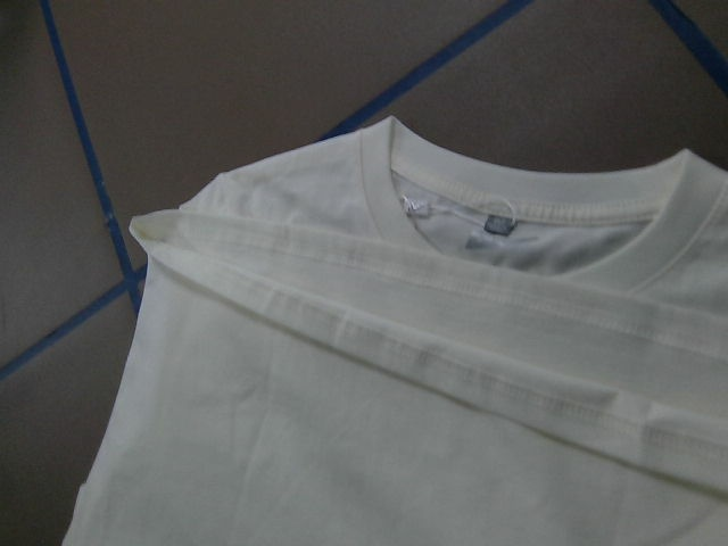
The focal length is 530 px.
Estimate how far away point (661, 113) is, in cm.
27.6
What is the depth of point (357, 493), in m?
0.307
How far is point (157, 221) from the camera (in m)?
0.400
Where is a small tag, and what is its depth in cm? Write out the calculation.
Position in the image: (496, 224)
Endpoints: (485, 222), (513, 228)
Size in the image = sqrt((513 - 485)**2 + (228 - 222)**2) = 29 px
Actual size ~ 1.6 cm
Depth = focal length * actual size / size in the image = 530 * 1.6 / 29 = 29.2 cm
